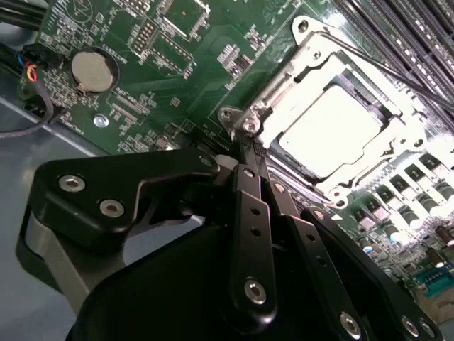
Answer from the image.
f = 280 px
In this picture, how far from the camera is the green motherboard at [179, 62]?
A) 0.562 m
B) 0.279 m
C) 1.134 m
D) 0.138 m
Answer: D) 0.138 m
